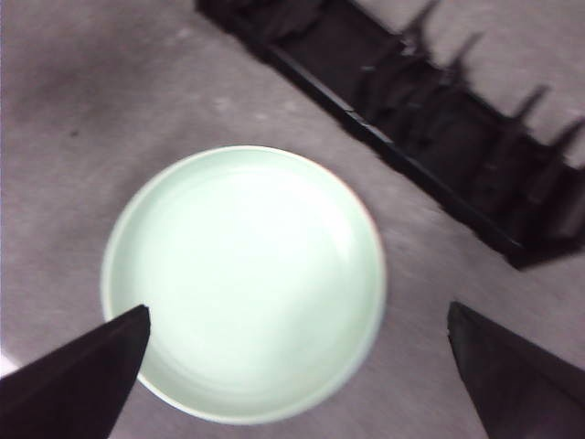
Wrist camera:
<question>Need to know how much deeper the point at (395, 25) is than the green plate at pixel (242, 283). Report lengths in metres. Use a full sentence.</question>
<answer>The front-to-back separation from the green plate at pixel (242, 283) back to the point at (395, 25) is 0.112 metres.</answer>
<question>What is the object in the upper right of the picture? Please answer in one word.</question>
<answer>Rack</answer>
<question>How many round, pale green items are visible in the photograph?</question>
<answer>There is one round, pale green item.</answer>
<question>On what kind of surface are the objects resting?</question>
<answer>The objects are resting on a mottled grey surface.</answer>
